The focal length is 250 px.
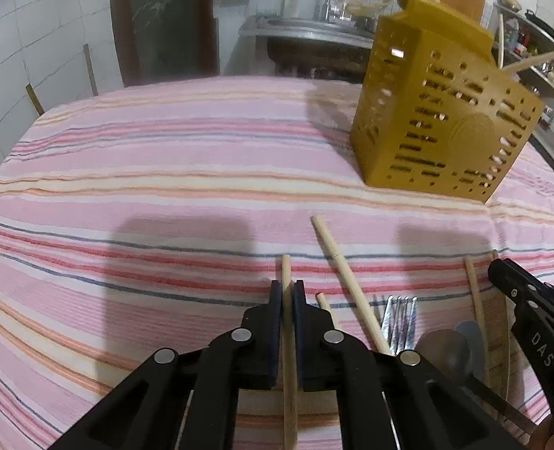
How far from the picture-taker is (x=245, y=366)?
2.48 inches

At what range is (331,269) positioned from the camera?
0.140 meters

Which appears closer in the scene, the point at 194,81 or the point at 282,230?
the point at 282,230

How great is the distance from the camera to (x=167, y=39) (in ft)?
3.390

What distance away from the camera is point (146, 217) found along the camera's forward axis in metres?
0.153

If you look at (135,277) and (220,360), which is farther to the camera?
(135,277)

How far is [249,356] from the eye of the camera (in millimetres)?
67

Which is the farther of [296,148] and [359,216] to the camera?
[296,148]

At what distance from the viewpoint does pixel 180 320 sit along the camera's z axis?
11.7 centimetres

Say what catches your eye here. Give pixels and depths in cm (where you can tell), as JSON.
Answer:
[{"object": "sink counter", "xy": [307, 33], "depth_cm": 64.3}, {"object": "yellow perforated utensil holder", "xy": [442, 113], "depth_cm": 12.7}, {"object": "door", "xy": [163, 26]}, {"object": "wooden chopstick", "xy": [288, 392], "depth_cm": 9.7}, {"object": "metal spoon", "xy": [444, 351], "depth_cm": 10.3}]

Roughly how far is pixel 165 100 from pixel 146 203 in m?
0.168

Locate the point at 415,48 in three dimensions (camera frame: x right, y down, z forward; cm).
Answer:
(7.8, -10.3, 9.7)

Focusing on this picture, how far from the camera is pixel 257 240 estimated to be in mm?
149

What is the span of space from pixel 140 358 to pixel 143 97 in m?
0.303

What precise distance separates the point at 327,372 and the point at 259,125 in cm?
21.3

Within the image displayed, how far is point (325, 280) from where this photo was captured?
137mm

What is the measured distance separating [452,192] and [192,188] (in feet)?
0.729

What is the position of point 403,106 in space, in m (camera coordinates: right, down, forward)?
(0.080, -0.076, 0.129)
